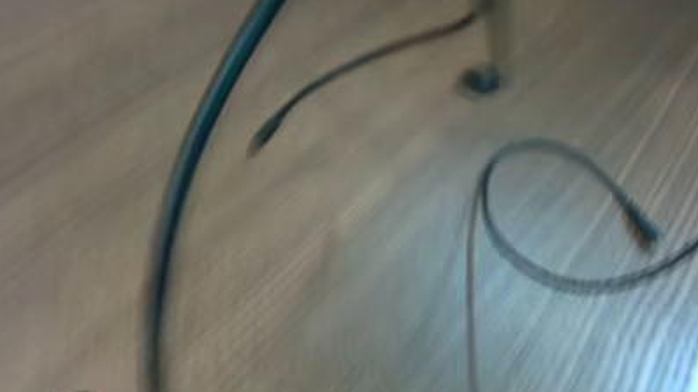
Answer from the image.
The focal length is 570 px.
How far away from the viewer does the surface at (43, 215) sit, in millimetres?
312 mm
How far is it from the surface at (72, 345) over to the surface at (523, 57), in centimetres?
37.2 cm
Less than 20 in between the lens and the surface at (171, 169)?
yes
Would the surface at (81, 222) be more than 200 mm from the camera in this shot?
yes
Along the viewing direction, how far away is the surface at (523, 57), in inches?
17.9 in
